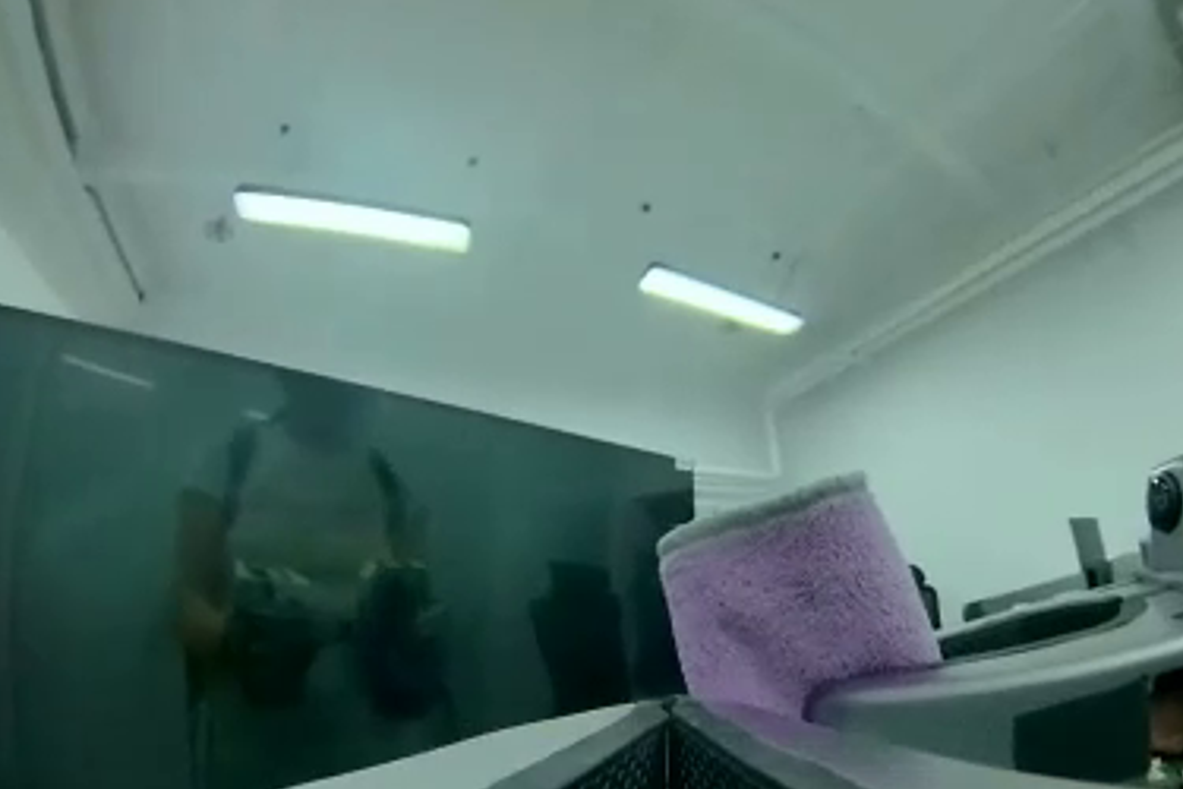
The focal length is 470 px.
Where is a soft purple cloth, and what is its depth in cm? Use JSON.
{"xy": [796, 594], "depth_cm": 11.6}
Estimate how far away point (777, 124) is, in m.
2.248
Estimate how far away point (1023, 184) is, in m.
2.457
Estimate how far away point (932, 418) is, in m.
3.074
